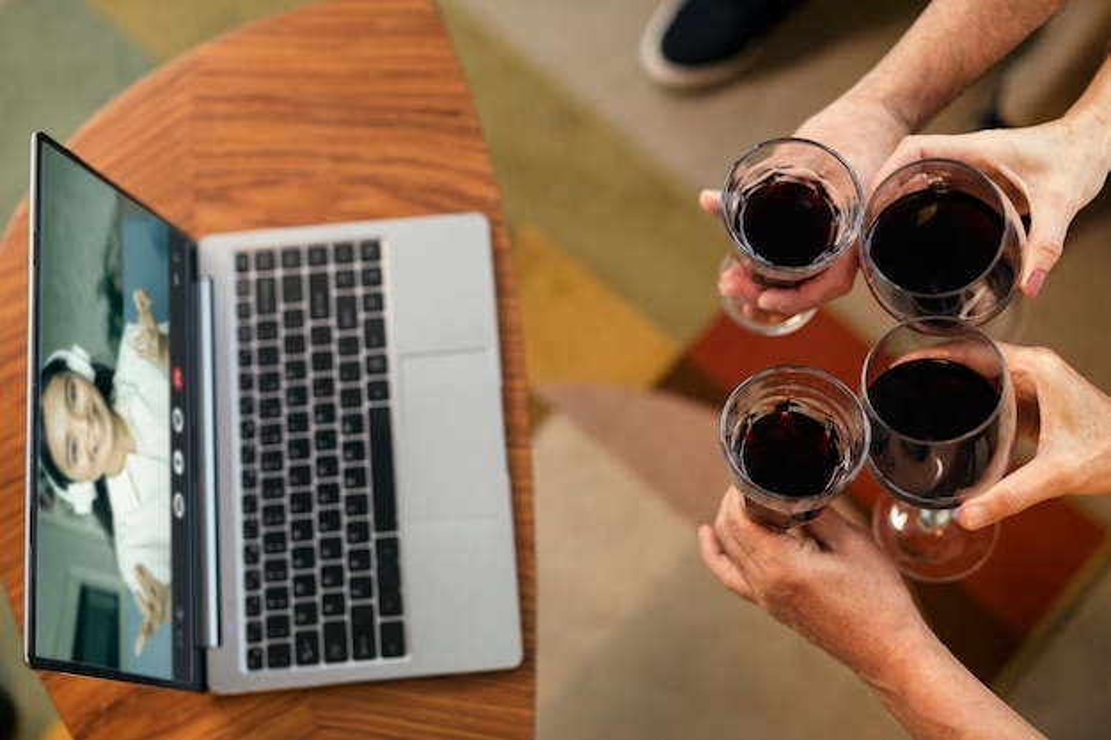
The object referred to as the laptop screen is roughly 13 in long.
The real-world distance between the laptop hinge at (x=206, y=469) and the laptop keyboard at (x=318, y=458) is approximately 3 in.
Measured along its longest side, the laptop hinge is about 10 in.
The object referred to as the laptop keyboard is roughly 11 in long.
